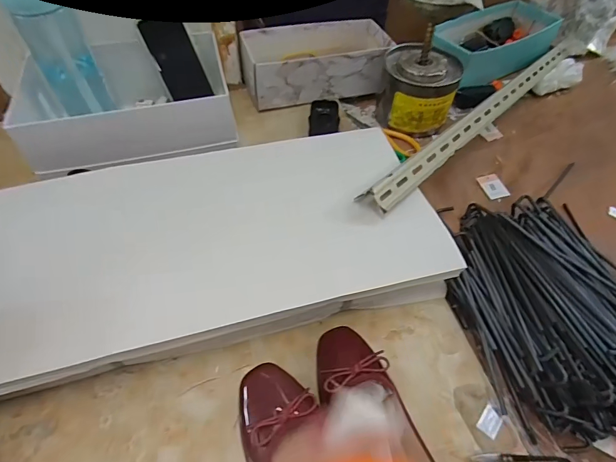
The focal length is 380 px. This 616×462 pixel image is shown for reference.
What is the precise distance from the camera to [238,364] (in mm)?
434

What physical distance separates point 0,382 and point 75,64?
450 millimetres

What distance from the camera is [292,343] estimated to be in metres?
0.449

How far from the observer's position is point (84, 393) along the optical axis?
0.410 metres

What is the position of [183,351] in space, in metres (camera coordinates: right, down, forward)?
(-0.145, 0.140, 0.438)

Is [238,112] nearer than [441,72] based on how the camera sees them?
No

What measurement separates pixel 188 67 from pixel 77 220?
32.4cm

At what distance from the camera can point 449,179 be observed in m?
0.641

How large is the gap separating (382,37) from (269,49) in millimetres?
221

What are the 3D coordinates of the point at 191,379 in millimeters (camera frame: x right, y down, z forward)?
(-131, 167, 424)

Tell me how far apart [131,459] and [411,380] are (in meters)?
0.304

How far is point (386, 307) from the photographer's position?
47.6 centimetres

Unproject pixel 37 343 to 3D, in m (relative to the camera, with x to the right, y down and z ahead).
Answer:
(-0.291, 0.121, 0.406)

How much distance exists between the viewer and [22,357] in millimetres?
395

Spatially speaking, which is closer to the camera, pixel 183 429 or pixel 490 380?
pixel 183 429

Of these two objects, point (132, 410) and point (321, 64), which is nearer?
point (132, 410)

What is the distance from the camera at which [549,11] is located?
80.8 cm

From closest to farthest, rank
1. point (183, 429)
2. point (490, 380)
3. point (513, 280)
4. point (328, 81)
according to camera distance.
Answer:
point (183, 429) < point (490, 380) < point (513, 280) < point (328, 81)

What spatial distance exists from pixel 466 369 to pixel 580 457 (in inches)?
5.27

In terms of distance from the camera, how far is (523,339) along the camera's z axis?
0.433 meters

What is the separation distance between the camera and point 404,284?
452 mm

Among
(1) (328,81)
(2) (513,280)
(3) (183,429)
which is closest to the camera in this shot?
(3) (183,429)

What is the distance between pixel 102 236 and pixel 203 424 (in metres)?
0.256
